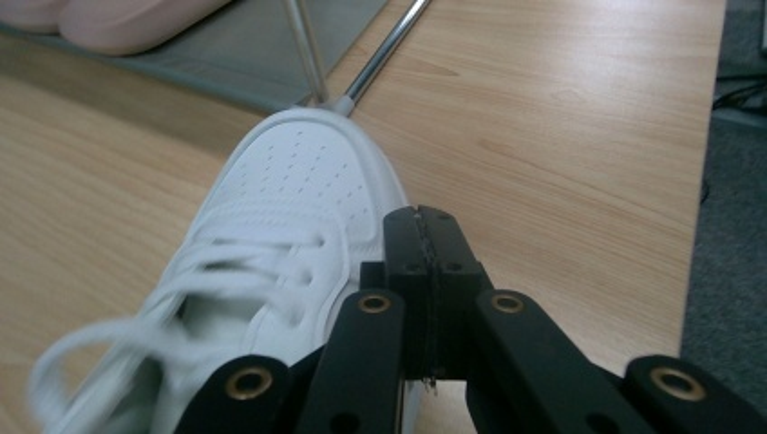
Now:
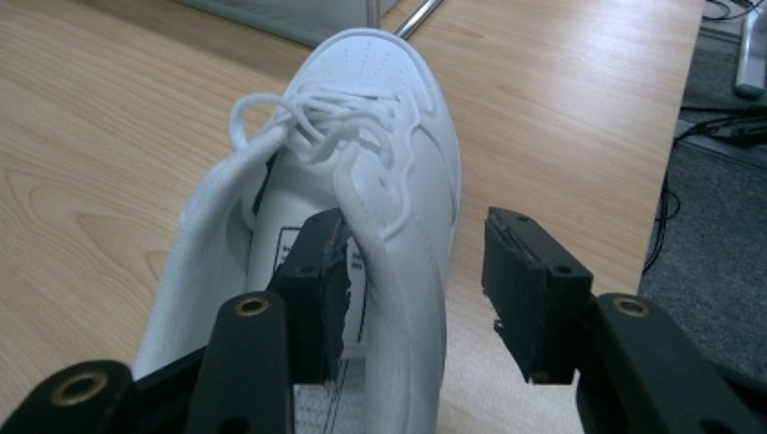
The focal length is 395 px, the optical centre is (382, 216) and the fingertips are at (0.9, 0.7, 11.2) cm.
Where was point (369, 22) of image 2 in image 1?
[312, 88]
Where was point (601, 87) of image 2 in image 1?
[604, 130]
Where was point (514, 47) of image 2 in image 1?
[496, 85]
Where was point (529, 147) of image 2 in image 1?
[518, 226]
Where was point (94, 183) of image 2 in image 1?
[9, 319]
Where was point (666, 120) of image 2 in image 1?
[689, 171]
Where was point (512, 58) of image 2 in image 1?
[494, 101]
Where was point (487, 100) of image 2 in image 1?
[465, 163]
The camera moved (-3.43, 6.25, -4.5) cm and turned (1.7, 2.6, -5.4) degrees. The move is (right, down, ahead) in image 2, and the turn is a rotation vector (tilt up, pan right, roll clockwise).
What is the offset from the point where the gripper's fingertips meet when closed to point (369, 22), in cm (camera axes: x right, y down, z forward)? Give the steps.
Match in image 1: (312, 88)
Lens distortion: small
Without the rotation = (312, 88) rotated by (-1.7, -2.6, 5.4) degrees = (306, 93)
Parallax in y = 93 - 22 = 71 px
Pixels from centre = 93 - 216 = -123 px
Depth = (focal length · move down - pixels from centre · move ahead) / parallax = (395 · 6.25 - (-123) · (-4.5)) / 71 = (2468.75 - 553.5) / 71 = 1915.25 / 71 = 27.0 cm
Right of the camera = (x - centre x) · depth / focal length = (369 - 382) · 27.0 / 395 = -0.9 cm
Down from the camera = (y - centre y) · depth / focal length = (22 - 216) · 27.0 / 395 = -13.3 cm
From the fingertips = (right, down, depth) - fingertips = (-0.9, -13.3, 27.0) - (0.9, 0.7, 11.2) = (-1.8, -14.0, 15.8) cm
Between the fingers? no
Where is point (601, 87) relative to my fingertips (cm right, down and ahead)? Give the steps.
Match in image 1: (604, 130)
Lens distortion: small
Without the rotation = (604, 130) rotated by (-1.7, -2.6, 5.4) degrees = (586, 164)
Parallax in y = 164 - 87 = 77 px
Pixels from centre = 164 - 216 = -52 px
Depth = (focal length · move down - pixels from centre · move ahead) / parallax = (395 · 6.25 - (-52) · (-4.5)) / 77 = (2468.75 - 234) / 77 = 2234.75 / 77 = 29.0 cm
Right of the camera ≈ 16.2 cm
Down from the camera ≈ -9.6 cm
From the fingertips = (right, down, depth) - fingertips = (16.2, -9.6, 29.0) - (0.9, 0.7, 11.2) = (15.3, -10.3, 17.8) cm
Between the fingers? no
